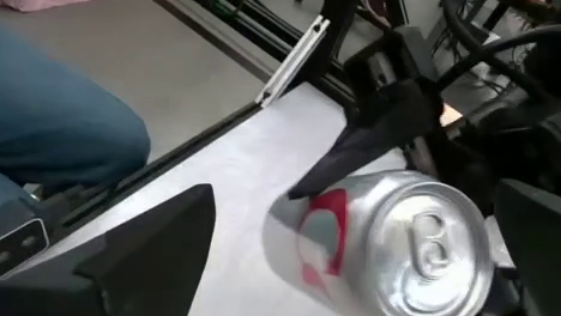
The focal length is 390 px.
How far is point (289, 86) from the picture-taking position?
58.0cm

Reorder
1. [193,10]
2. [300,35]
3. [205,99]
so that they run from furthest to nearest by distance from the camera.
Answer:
1. [193,10]
2. [205,99]
3. [300,35]

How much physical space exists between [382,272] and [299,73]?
0.490m

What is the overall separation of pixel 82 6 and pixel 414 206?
6.564ft

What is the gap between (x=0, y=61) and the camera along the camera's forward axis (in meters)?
0.509

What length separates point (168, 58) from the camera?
66.10 inches

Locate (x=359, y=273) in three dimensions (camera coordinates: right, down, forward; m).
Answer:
(0.027, 0.040, 0.133)

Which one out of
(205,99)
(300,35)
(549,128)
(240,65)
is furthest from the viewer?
(240,65)

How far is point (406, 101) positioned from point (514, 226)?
0.094 metres

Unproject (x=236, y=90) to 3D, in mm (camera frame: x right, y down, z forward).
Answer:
(-182, -289, 1657)

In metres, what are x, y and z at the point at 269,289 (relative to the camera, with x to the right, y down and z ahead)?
(-0.009, 0.122, 0.367)

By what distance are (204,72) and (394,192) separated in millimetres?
1630

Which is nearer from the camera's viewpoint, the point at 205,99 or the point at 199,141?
the point at 199,141

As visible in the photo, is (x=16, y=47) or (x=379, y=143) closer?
(x=379, y=143)

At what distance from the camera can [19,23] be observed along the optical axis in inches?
62.60

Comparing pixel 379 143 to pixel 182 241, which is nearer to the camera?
pixel 182 241

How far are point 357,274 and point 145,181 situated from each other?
12.53 inches

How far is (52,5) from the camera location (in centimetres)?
178.4

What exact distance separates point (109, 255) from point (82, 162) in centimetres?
52.4

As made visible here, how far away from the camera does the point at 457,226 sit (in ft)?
0.458

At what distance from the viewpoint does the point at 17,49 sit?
0.533m

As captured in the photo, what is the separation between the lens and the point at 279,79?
53.4cm

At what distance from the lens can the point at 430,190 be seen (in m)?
0.139
